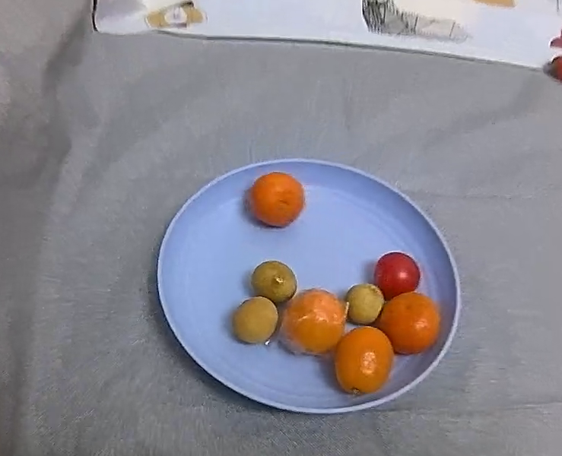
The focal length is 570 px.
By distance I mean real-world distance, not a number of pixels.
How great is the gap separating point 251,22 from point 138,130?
0.203m

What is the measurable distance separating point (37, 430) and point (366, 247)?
9.78 inches

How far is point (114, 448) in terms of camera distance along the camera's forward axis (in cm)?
29.6

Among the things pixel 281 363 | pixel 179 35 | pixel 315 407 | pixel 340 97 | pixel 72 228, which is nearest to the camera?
pixel 315 407

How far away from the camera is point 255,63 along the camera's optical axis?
21.21 inches

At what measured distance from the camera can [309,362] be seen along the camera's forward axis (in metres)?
0.336

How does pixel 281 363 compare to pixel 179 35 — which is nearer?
pixel 281 363

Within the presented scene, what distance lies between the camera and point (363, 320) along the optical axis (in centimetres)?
34.6

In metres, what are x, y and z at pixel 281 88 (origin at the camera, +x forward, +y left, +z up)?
(0.516, -0.002, 0.130)

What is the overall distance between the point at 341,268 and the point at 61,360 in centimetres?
19.4

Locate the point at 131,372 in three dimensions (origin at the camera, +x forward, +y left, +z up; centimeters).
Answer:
(32.7, 9.0, -8.6)

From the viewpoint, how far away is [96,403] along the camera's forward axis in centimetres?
31.2

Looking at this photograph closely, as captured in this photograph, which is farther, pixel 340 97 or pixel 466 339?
pixel 340 97

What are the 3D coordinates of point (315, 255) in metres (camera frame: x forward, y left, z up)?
(0.388, -0.023, -0.019)

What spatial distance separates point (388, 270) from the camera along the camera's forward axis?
36.6cm

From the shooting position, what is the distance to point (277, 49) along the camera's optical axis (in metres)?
0.558

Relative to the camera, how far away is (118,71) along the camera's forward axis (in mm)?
513

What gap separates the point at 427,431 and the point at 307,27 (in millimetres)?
437

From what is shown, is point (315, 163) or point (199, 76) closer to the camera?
point (315, 163)

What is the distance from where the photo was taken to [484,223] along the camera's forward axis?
1.407ft

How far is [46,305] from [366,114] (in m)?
0.316

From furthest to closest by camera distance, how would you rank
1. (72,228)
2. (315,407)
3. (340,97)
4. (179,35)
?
(179,35) → (340,97) → (72,228) → (315,407)
